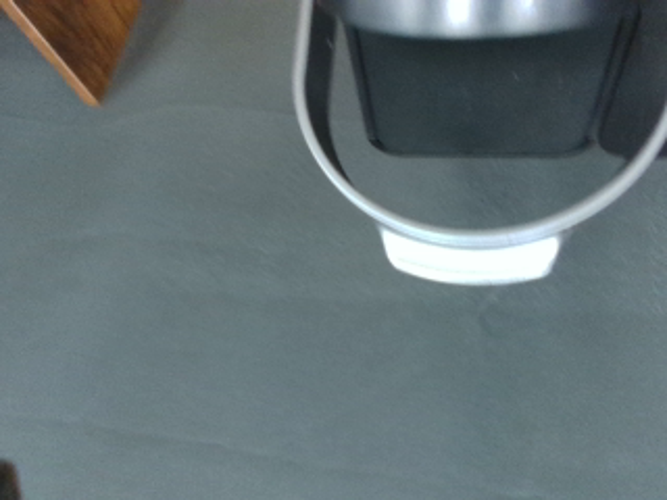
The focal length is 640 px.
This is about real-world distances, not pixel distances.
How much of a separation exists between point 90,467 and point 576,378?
308mm

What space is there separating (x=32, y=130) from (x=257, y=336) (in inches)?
12.17

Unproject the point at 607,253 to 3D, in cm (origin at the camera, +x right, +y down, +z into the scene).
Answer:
(17.2, 0.3, 42.0)

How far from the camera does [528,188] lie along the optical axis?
0.445 metres

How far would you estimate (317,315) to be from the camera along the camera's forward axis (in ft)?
1.422

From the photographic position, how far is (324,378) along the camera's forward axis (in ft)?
1.350

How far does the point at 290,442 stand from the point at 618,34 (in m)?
0.287

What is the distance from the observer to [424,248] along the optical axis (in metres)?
0.203

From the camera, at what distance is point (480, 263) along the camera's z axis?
7.82 inches

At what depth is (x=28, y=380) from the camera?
447mm

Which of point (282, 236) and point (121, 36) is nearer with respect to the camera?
point (282, 236)

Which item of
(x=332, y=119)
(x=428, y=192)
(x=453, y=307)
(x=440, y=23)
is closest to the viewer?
(x=440, y=23)

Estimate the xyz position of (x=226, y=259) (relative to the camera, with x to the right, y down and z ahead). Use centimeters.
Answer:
(-8.6, 0.8, 46.4)

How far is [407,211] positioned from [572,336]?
0.139 m

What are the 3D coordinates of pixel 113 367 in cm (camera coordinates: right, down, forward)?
(-15.8, 8.2, 43.9)

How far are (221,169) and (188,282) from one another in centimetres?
9.8

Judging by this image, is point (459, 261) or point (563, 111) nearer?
point (459, 261)

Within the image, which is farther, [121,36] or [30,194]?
[121,36]

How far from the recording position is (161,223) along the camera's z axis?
0.488 meters

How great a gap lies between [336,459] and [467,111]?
218 mm

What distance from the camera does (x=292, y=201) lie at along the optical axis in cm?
48.2

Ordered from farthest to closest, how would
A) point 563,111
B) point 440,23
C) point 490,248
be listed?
point 563,111 > point 490,248 > point 440,23

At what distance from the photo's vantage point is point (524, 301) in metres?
0.409
